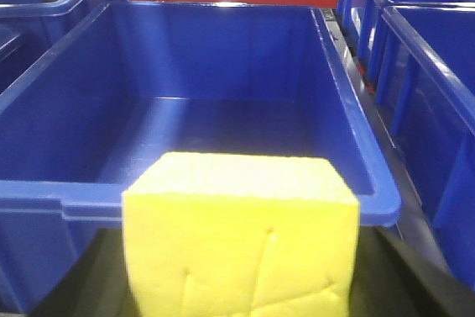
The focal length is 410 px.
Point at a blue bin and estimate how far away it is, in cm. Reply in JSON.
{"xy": [442, 97], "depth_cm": 48.1}
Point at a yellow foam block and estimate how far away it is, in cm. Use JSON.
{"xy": [241, 240], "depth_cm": 8.2}
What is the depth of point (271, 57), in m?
0.725
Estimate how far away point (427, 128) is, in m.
0.526
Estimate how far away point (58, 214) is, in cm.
31.1
